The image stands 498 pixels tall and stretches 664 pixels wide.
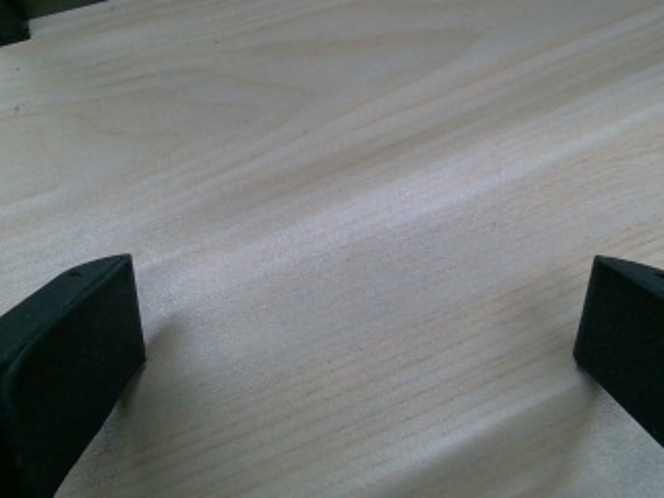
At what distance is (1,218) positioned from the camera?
0.136 m

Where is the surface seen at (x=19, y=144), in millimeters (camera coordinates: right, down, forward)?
(-107, -36, 149)

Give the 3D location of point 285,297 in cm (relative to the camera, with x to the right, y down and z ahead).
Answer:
(-1.3, 1.4, 12.8)

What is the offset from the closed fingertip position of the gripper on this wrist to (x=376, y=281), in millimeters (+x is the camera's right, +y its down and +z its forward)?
(7, 2, 17)

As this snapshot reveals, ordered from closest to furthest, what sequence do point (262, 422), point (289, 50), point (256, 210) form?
point (262, 422) → point (256, 210) → point (289, 50)

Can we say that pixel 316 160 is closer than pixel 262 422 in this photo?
No

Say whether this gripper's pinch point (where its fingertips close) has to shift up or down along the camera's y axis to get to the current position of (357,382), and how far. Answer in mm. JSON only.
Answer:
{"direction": "down", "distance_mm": 27}

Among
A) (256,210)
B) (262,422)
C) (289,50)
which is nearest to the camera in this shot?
(262,422)

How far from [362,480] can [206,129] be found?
0.119 m

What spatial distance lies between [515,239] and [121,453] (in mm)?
124

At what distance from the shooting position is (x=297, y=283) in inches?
5.12

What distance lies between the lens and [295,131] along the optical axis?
15.6cm

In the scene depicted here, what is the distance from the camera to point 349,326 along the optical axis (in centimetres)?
12.5

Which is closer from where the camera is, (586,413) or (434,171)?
(586,413)

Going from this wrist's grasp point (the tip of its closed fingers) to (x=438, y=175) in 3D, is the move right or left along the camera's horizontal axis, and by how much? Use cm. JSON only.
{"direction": "right", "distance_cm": 2.9}

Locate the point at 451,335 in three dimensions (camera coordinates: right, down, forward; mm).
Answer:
(33, 24, 125)

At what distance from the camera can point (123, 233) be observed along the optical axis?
0.135m

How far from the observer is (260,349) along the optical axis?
0.397 ft

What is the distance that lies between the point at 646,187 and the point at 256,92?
0.137m

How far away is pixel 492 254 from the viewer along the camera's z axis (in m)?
0.137

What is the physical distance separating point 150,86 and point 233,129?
0.038 meters

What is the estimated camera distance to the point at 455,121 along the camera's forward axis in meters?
0.161

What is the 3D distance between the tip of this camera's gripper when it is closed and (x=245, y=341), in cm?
3.5

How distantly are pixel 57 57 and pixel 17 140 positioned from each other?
0.040m

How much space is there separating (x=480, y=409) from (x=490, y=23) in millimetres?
153

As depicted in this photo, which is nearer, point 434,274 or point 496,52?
point 434,274

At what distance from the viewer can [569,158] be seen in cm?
15.5
